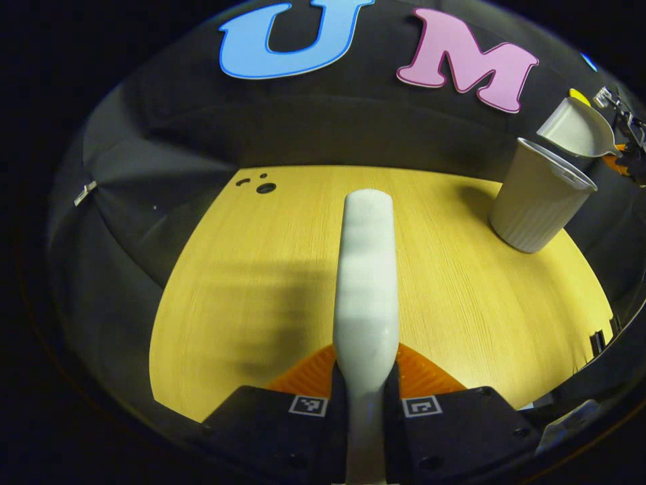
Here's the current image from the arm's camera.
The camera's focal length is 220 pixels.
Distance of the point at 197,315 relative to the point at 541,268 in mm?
approximately 713 mm
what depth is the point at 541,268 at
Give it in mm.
approximately 294 mm
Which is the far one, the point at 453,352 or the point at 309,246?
the point at 309,246
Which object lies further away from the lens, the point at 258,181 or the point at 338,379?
the point at 258,181
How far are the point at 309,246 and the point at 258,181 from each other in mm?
approximately 321 mm
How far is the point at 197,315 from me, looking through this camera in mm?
approximately 306 mm
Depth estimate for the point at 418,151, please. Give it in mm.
approximately 506 mm
